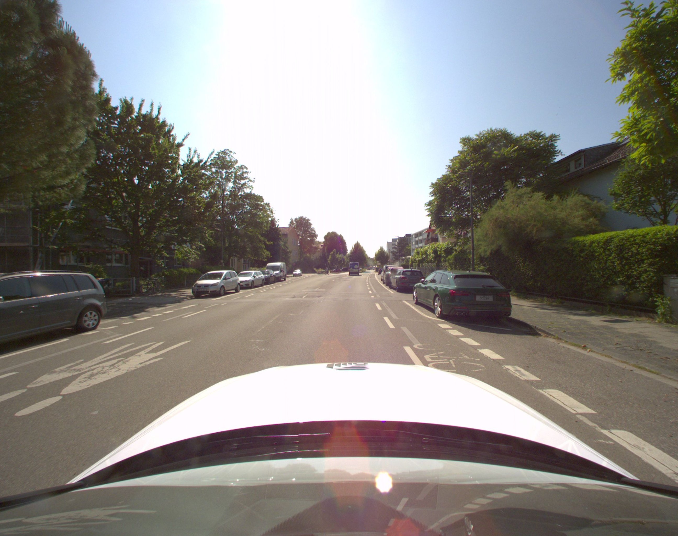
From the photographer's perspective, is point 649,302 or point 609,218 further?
point 609,218

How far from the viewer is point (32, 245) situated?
1393cm

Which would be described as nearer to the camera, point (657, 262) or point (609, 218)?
point (657, 262)

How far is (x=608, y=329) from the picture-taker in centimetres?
569

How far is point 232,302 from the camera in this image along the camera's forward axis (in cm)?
1160

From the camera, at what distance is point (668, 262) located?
6.22 meters

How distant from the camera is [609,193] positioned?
894cm

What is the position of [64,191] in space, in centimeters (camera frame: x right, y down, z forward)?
(-980, -259, 889)

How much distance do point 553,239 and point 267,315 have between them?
427 inches

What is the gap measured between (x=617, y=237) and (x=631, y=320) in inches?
95.0

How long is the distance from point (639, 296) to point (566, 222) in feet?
12.2

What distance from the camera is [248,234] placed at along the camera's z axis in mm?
35101

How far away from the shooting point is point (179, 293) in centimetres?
1623

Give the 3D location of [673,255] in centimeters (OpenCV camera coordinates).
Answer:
(796, -27, 612)

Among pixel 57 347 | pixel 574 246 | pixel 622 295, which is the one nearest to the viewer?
pixel 57 347

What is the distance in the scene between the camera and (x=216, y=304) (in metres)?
11.1

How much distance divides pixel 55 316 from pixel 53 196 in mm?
5433

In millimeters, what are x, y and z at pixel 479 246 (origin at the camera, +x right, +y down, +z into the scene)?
(7277, -1059, 13601)

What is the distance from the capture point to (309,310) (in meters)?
9.07

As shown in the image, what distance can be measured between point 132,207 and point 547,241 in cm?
2431

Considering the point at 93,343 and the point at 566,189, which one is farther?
the point at 566,189

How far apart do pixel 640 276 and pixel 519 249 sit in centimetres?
470

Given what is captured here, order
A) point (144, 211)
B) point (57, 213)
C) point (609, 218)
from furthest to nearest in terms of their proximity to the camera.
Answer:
point (144, 211) > point (609, 218) > point (57, 213)
